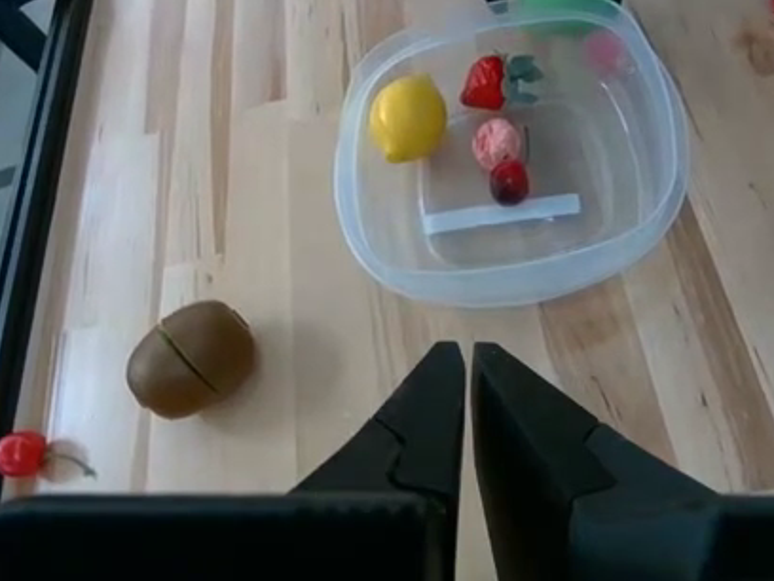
- breadth of the lemon at (406, 120): 5 cm.
